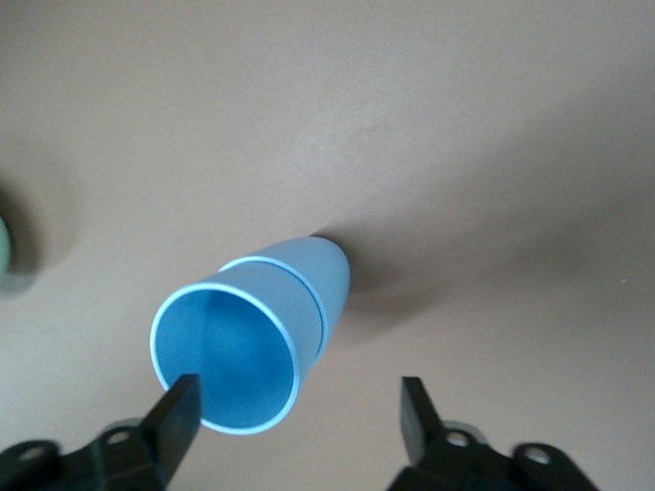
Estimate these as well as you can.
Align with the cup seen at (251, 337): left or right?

left

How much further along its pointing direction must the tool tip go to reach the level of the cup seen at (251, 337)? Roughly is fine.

about 0.06 m

